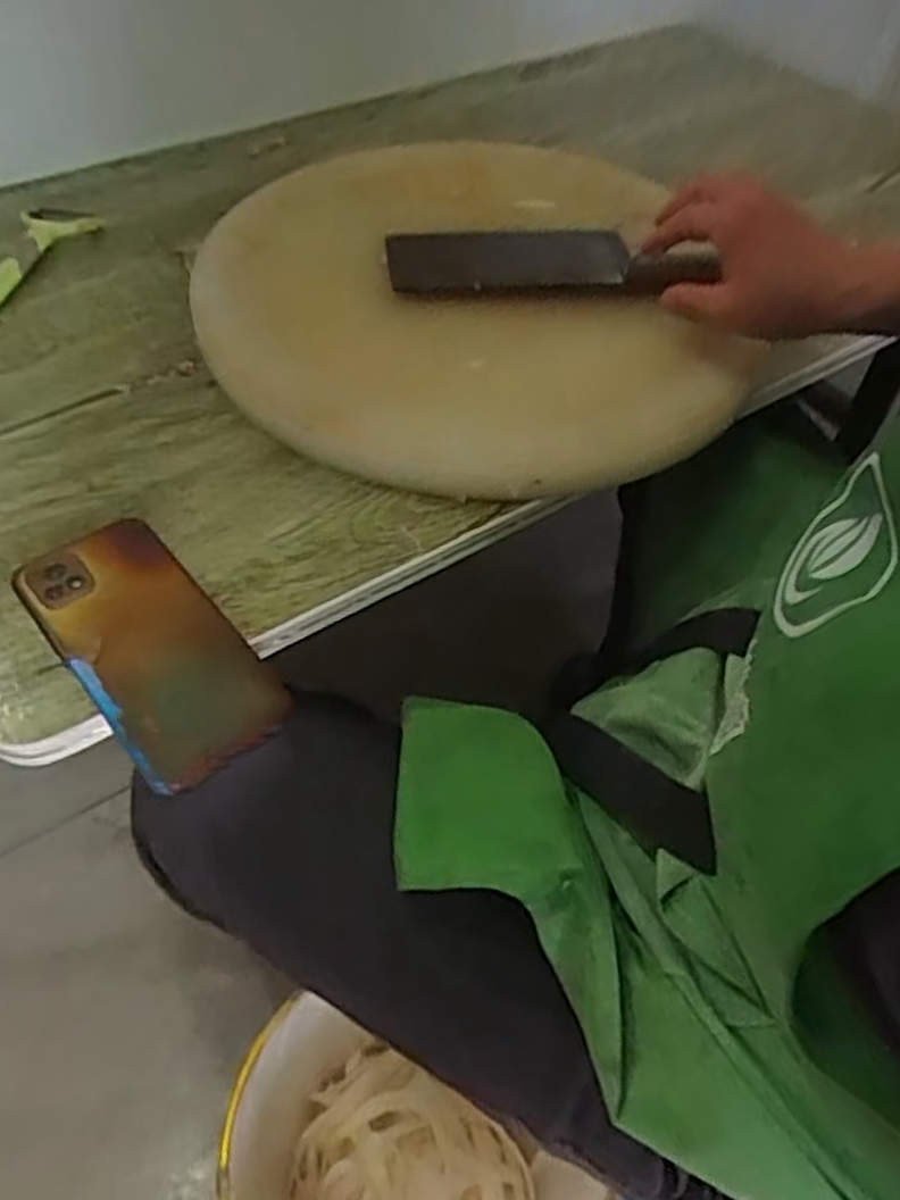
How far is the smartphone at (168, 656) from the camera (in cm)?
45.1
